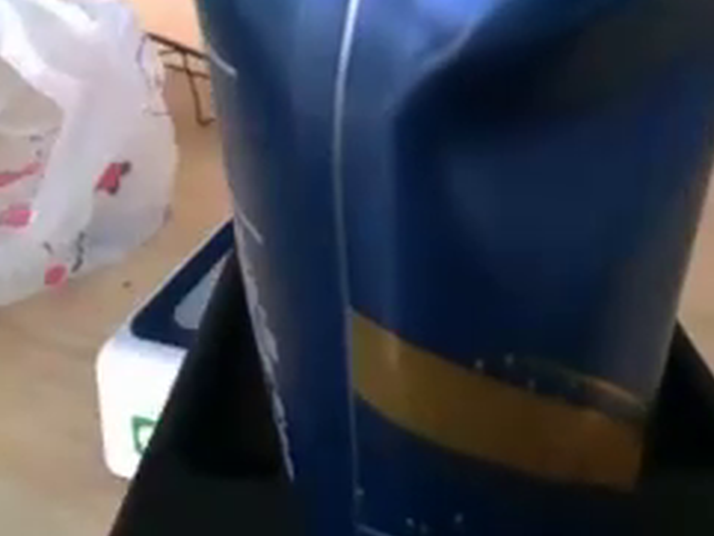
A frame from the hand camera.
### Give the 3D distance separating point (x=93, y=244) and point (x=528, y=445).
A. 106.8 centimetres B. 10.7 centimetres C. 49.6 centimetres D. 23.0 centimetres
C

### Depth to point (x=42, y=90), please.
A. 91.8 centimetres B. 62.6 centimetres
B

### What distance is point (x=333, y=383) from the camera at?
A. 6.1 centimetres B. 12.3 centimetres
A

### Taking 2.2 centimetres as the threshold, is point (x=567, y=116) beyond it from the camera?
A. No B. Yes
B

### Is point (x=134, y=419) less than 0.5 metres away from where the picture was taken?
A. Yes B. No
A

